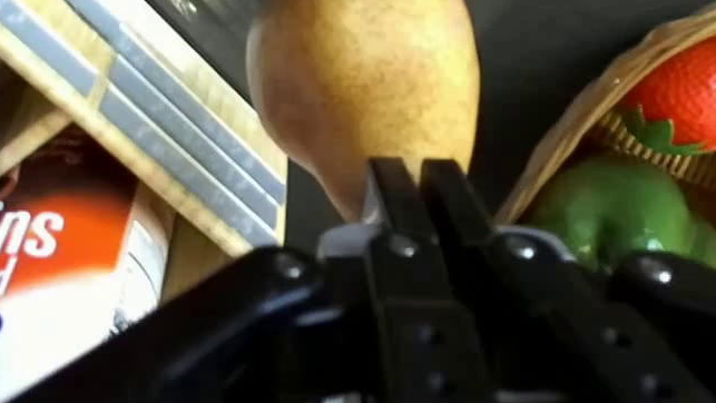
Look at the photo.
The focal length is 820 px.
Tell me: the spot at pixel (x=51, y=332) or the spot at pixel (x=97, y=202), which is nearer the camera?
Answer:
The spot at pixel (x=51, y=332)
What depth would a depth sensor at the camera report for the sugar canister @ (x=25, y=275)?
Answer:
9.6 inches
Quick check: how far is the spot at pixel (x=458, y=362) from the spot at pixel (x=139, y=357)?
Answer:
1.5 inches
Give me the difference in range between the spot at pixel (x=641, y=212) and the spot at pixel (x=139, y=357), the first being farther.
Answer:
9.0 inches
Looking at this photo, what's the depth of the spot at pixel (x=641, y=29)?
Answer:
13.3 inches
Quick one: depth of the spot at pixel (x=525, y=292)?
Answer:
4.7 inches
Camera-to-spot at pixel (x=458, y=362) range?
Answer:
3.8 inches
